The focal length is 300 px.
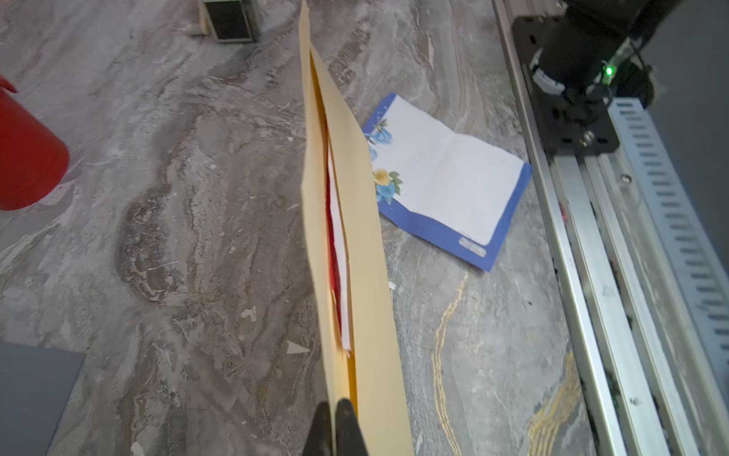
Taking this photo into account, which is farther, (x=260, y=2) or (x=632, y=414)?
(x=260, y=2)

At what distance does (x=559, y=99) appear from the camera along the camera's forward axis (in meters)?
0.35

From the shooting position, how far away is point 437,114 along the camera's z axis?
1.148 ft

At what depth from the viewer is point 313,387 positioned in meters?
0.23

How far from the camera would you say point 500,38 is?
408 millimetres

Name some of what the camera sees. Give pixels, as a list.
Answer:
- folded letter paper (338,246)

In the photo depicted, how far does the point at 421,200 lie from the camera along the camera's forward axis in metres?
0.30

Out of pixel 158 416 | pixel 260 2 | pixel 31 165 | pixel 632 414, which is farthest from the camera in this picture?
pixel 260 2

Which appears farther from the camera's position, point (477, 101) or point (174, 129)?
point (477, 101)

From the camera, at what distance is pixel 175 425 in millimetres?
209

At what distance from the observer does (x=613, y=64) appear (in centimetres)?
34.9

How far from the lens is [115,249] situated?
26.3 cm

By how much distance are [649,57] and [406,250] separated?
0.38 metres

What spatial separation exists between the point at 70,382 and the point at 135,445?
0.242 ft

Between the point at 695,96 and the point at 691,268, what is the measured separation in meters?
0.20

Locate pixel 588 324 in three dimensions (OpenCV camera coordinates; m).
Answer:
(0.178, 0.073, 0.259)

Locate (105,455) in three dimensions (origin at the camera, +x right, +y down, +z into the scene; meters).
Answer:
(-0.187, 0.154, 0.198)

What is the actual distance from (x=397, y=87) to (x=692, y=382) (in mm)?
350
